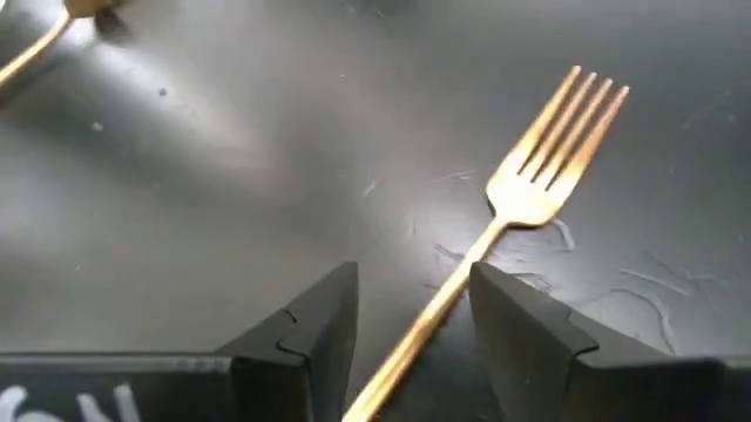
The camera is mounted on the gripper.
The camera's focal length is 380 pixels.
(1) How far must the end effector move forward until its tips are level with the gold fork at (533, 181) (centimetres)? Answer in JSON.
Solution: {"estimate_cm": 5}
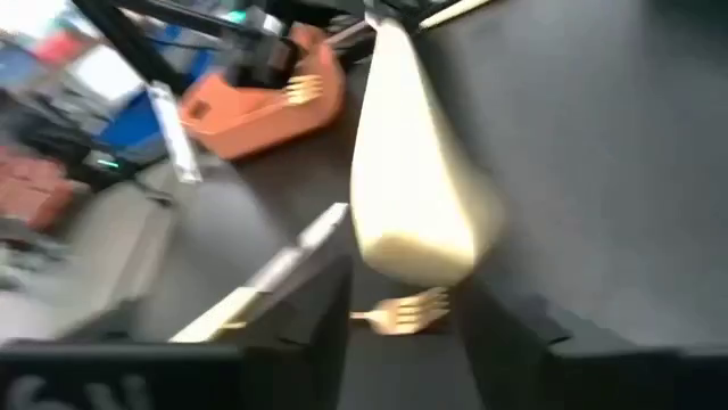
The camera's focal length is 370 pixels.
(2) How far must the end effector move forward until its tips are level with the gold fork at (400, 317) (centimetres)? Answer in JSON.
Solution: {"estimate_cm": 10}
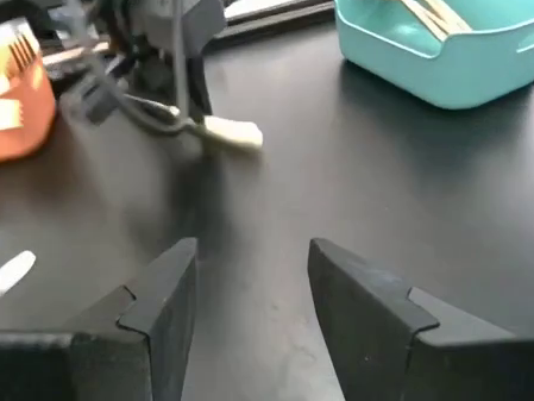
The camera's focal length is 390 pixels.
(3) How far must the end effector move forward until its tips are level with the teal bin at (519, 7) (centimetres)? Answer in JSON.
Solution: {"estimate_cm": 31}
